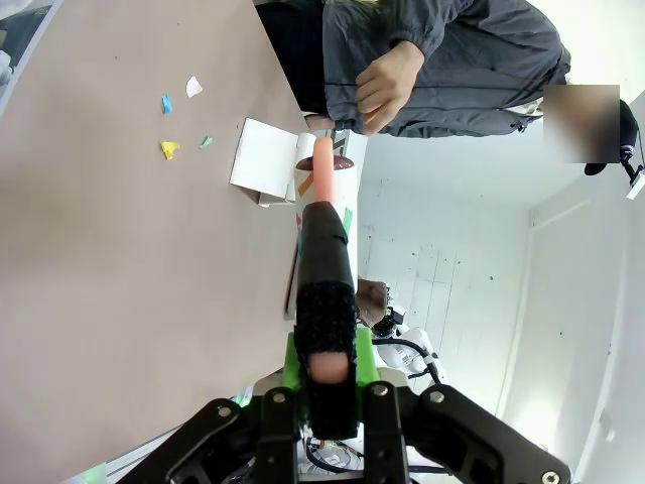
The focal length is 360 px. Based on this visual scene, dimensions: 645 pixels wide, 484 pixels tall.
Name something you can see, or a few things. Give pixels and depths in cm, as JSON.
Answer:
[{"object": "lint roller", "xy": [325, 301], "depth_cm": 11.2}]

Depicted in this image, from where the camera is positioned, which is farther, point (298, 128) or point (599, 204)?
point (599, 204)

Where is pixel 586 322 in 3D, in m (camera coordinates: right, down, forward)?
(2.065, 0.494, 2.404)

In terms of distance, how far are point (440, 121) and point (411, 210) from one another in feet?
11.53

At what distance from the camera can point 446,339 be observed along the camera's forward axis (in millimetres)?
3960

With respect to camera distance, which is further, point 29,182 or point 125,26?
point 125,26

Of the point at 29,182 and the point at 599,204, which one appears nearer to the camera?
the point at 29,182

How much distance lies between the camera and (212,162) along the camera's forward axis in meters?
0.43

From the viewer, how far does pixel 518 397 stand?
3327mm

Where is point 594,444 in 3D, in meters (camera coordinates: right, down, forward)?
(1.803, 1.249, 1.788)

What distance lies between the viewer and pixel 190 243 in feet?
1.38

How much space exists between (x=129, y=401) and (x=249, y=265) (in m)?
0.33

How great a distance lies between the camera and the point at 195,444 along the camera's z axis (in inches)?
3.49

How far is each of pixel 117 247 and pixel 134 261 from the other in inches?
1.20

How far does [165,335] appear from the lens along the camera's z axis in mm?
394

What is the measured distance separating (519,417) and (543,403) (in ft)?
1.65

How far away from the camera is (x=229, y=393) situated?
617 millimetres

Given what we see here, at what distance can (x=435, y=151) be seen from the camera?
3.62 m
